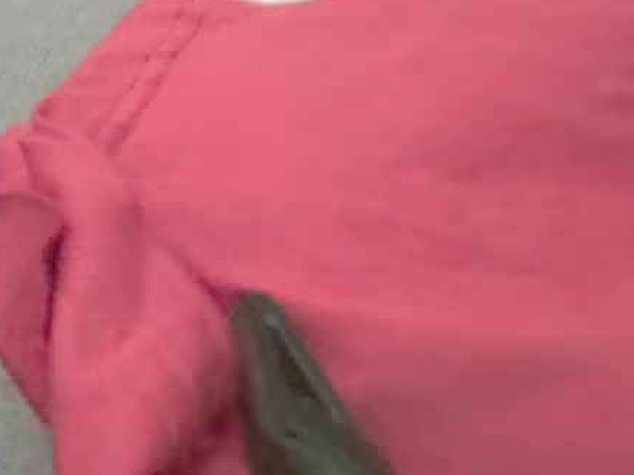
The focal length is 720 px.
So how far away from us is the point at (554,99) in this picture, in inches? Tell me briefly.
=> The point at (554,99) appears at a camera distance of 5.7 in.
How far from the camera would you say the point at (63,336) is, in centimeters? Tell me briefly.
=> The point at (63,336) sits 10.3 cm from the camera.
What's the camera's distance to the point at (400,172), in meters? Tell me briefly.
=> The point at (400,172) lies at roughly 0.141 m from the camera.
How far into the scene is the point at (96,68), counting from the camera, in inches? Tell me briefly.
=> The point at (96,68) lies at roughly 6.3 in from the camera.
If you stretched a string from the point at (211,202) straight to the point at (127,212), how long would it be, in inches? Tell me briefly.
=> Going straight from the point at (211,202) to the point at (127,212) covers 0.8 in.
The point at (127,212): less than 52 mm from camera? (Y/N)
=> N
